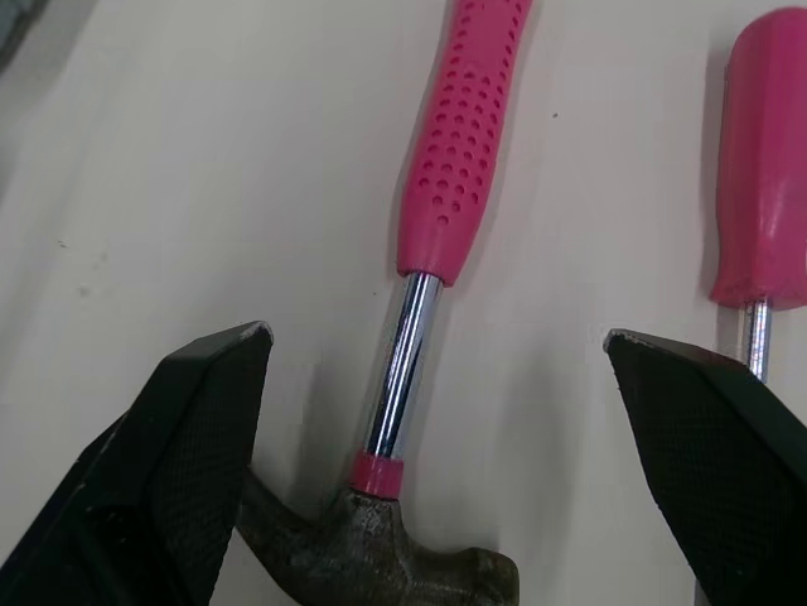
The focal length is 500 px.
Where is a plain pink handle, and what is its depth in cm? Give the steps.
Pixel: (447, 190)
Endpoints: (422, 126), (498, 145)
Size in the image = √((498 − 422)² + (145 − 126)²) = 78 px
Real size ≈ 2.1 cm
Distance = focal length × real size ÷ size in the image = 500 × 2.1 ÷ 78 = 13.5 cm
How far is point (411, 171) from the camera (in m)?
0.13
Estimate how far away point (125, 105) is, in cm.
13.6
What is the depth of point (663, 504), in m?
0.08
